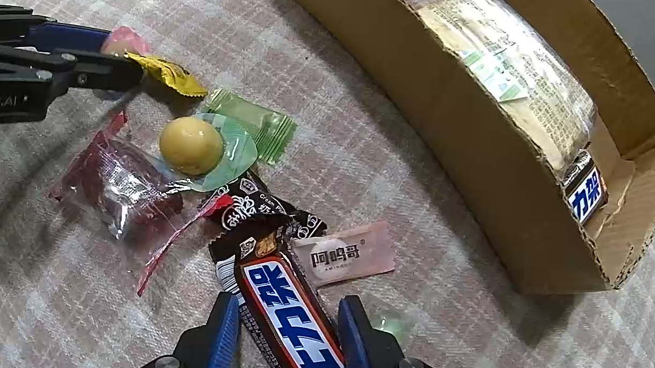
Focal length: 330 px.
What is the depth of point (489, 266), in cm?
13.6
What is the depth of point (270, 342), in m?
0.116
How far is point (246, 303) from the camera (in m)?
0.121
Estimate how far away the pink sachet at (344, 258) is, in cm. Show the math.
Real size ≈ 2.1 cm
Opposite edges: (339, 232), (349, 280)
Size in the image = √((349 - 339)² + (280 - 232)²) = 49 px
Distance = focal length · real size / size in the image = 330 · 2.1 / 49 = 14.1 cm
